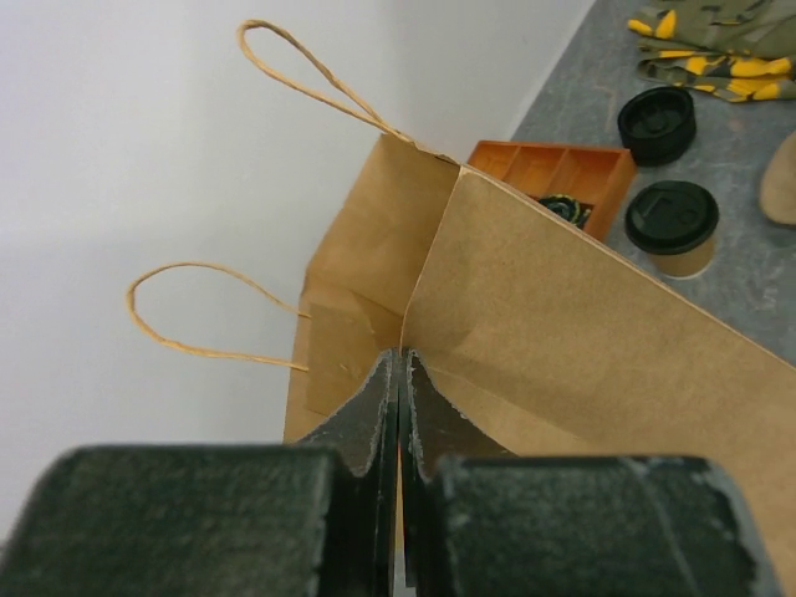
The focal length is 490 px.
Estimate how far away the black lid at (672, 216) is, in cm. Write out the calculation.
Physical size ≈ 8.2 cm
Opposite edges: (672, 180), (672, 254)
Apparent size = 254 - 180 = 74 px
Depth = focal length × physical size / apparent size = 490 × 8.2 / 74 = 54.3 cm
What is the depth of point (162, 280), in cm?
57.8
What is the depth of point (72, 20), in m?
0.461
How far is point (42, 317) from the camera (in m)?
0.515
